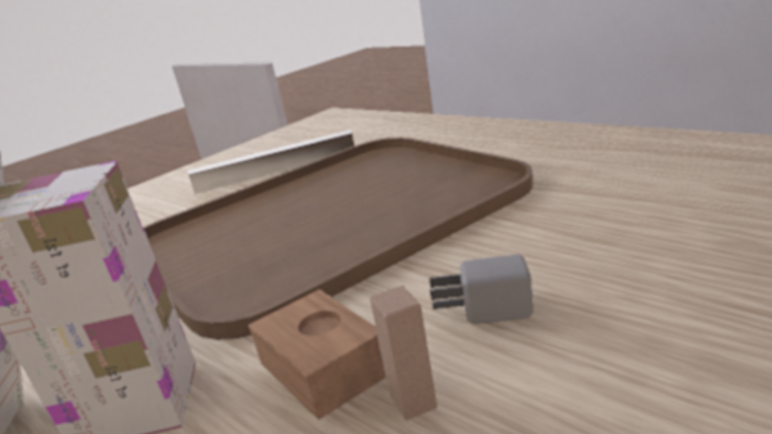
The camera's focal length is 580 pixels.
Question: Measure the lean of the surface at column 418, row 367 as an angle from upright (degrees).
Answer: 0 degrees

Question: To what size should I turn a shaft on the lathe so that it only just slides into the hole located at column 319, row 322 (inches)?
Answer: 0.9 inches

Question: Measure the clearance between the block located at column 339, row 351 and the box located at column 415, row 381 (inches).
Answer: 0.5 inches

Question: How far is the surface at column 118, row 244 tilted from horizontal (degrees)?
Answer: 90 degrees

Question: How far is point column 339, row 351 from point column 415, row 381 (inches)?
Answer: 1.6 inches

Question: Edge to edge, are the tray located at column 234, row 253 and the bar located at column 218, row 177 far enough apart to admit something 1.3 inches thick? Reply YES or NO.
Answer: NO

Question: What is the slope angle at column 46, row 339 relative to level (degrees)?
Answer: 90 degrees

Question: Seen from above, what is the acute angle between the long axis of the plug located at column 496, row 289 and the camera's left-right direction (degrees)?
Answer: 2 degrees

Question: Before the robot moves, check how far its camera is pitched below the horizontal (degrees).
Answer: 24 degrees

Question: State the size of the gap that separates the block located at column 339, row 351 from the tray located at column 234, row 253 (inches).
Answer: 1.0 inches

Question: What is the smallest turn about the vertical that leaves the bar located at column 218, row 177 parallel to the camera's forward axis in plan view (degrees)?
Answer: 76 degrees

